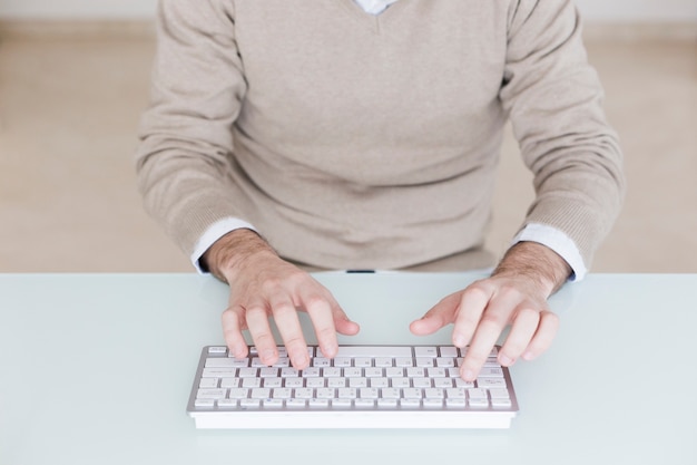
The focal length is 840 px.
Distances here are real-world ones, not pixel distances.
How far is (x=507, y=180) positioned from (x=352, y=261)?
5.22ft

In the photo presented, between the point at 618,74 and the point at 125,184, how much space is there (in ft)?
7.10

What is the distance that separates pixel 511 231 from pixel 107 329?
71.1 inches

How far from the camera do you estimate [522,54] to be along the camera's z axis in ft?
4.01

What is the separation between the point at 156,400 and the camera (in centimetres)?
78

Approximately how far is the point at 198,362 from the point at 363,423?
18 centimetres

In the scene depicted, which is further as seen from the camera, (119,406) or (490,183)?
(490,183)

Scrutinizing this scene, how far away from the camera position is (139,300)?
3.13 feet

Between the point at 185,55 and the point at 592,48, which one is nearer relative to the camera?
the point at 185,55

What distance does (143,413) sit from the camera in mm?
766

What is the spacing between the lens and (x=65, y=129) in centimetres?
320

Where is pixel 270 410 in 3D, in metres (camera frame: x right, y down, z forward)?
(-0.07, 0.15, 0.73)

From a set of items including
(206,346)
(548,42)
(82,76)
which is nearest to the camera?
(206,346)

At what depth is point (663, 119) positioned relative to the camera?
322cm

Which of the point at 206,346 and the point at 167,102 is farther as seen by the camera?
the point at 167,102

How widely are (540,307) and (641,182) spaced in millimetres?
2077

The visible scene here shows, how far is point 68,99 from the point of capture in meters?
3.47

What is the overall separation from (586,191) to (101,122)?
8.29ft

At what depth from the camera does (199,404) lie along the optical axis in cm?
73

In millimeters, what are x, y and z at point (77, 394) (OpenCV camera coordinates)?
(-256, 152, 797)

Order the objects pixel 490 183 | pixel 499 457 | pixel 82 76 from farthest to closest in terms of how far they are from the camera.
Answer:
pixel 82 76
pixel 490 183
pixel 499 457

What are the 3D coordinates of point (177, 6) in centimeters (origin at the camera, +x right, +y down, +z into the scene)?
(-24, -32, 121)

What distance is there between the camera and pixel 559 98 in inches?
47.8
